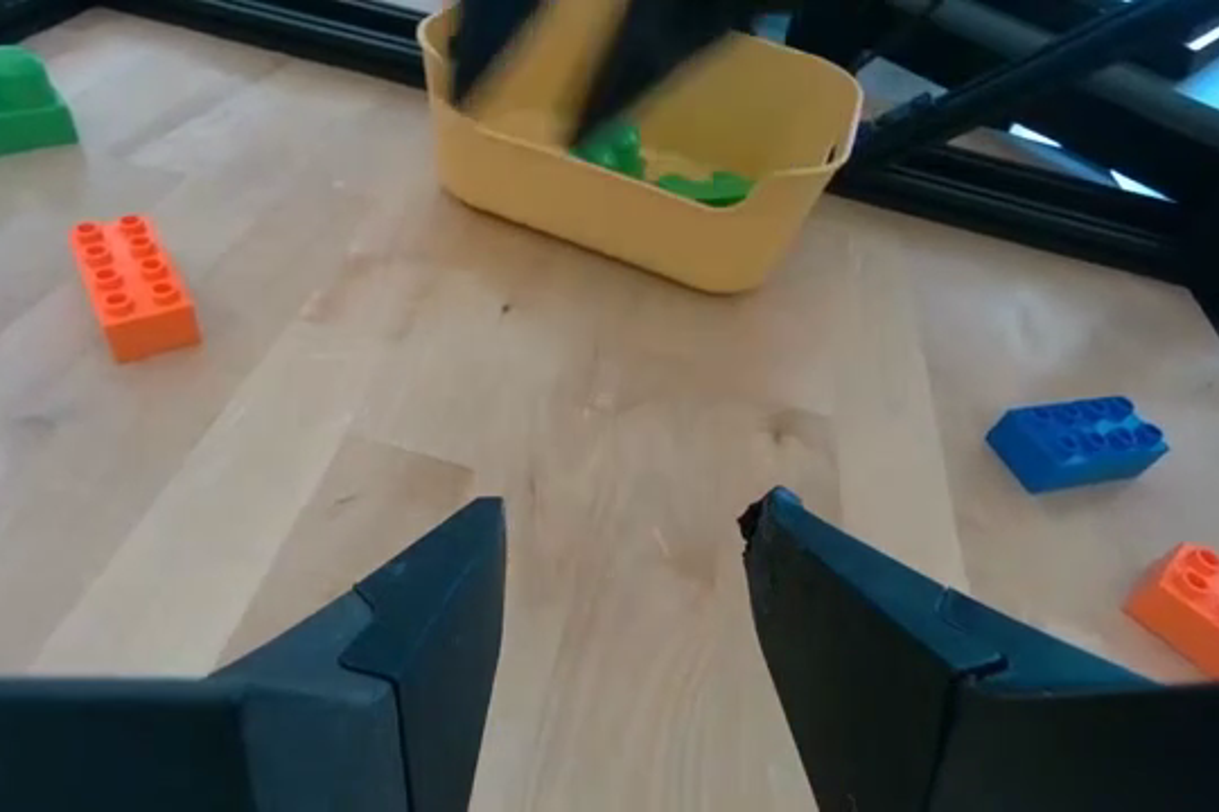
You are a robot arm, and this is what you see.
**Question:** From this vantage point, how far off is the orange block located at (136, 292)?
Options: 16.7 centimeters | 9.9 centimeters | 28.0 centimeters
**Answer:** 28.0 centimeters

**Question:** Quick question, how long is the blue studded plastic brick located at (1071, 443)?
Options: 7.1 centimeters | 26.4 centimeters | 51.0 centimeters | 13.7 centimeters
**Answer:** 7.1 centimeters

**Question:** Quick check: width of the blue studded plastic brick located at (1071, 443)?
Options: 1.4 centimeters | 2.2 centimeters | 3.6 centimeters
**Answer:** 3.6 centimeters

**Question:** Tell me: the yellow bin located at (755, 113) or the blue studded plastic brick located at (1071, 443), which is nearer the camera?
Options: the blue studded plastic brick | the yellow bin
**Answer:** the blue studded plastic brick

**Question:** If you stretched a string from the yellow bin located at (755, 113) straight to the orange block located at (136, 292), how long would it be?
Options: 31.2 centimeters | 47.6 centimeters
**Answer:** 31.2 centimeters

